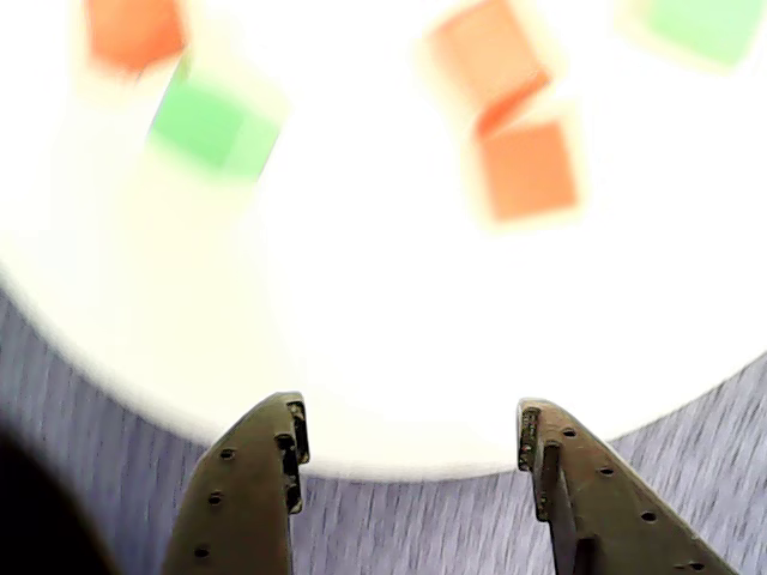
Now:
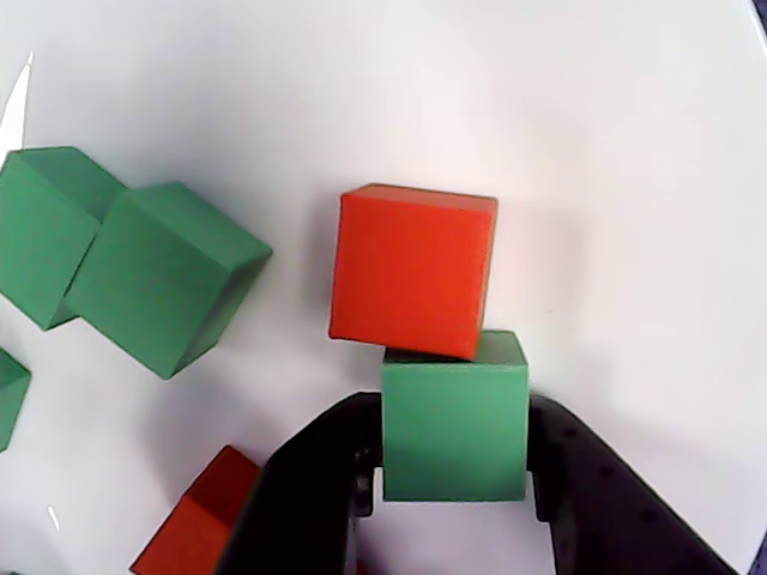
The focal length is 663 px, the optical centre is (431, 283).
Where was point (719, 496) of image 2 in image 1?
out of view
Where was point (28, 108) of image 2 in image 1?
out of view
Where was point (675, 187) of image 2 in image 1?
out of view
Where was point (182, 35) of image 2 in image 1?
out of view
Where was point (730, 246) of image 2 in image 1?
out of view
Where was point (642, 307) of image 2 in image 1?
out of view
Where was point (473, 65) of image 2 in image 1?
out of view
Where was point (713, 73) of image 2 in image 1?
out of view
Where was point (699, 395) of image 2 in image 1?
out of view
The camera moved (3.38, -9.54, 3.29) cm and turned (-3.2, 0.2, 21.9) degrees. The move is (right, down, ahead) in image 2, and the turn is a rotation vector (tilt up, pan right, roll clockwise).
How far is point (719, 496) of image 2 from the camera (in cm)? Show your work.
In image 1: out of view, so can't triangulate
Depth by eye ≈ 10.4 cm
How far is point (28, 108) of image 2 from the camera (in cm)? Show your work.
In image 1: out of view, so can't triangulate
Depth by eye ≈ 10.6 cm
